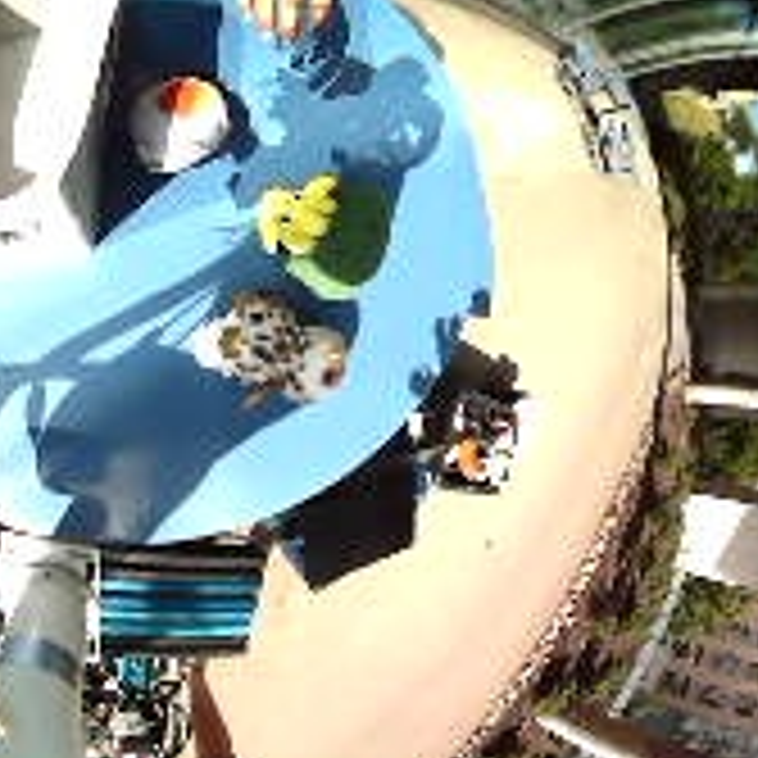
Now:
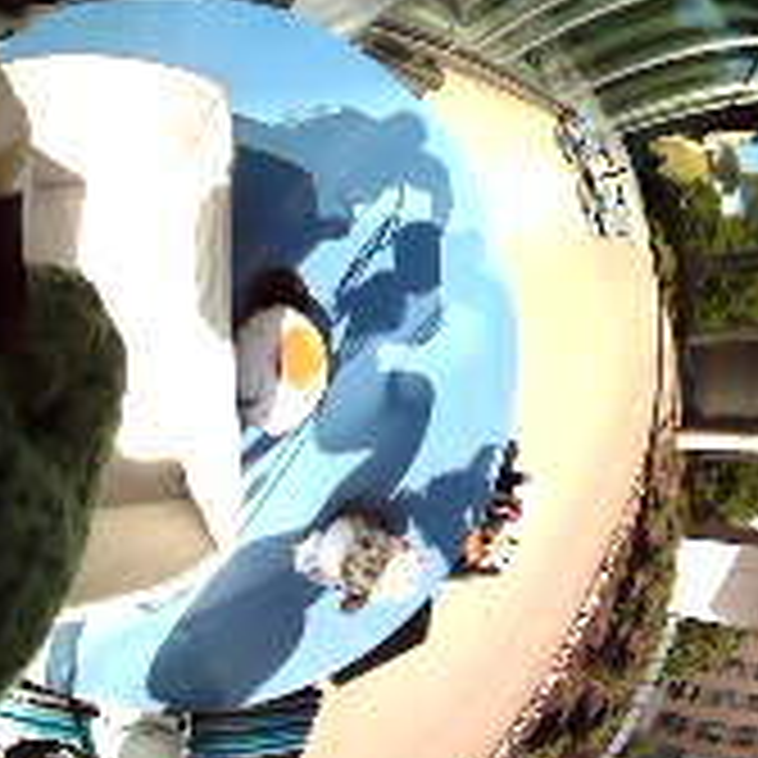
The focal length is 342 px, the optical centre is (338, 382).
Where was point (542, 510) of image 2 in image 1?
[543, 438]
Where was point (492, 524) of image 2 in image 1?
[487, 435]
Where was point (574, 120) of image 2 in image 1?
[573, 55]
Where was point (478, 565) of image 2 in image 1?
[473, 479]
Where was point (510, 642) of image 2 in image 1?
[514, 579]
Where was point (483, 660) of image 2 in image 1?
[485, 596]
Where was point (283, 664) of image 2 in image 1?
[194, 489]
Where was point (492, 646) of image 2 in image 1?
[494, 582]
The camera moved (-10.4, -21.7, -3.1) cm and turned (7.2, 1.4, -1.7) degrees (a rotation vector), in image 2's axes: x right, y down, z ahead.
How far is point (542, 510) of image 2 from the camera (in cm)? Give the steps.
Match in image 1: (543, 438)
Lens distortion: too large to triangulate
Depth by eye ≈ 232.0 cm
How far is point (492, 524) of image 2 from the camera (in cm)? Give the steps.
Match in image 1: (487, 435)
Lens distortion: too large to triangulate
Depth by eye ≈ 139.1 cm
